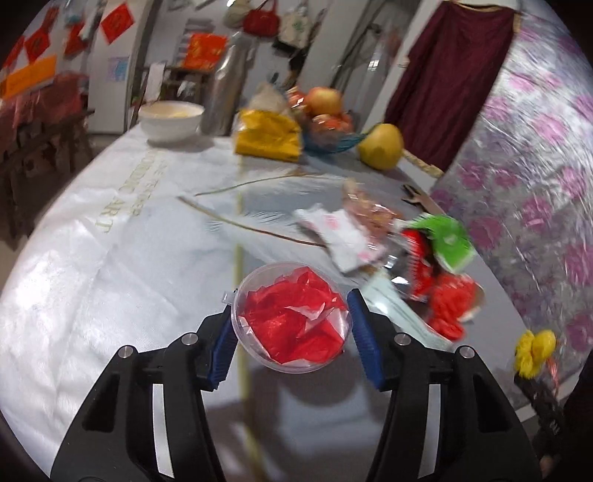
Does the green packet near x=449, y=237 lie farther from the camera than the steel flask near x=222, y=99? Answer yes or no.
no
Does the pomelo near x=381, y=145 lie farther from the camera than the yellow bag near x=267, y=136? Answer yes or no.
yes
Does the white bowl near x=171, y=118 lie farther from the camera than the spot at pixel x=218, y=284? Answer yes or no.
yes
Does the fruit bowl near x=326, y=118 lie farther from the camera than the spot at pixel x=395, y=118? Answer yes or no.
no
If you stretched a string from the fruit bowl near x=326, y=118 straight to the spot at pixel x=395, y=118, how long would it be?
29.9 in
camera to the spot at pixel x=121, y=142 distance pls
11.1 in
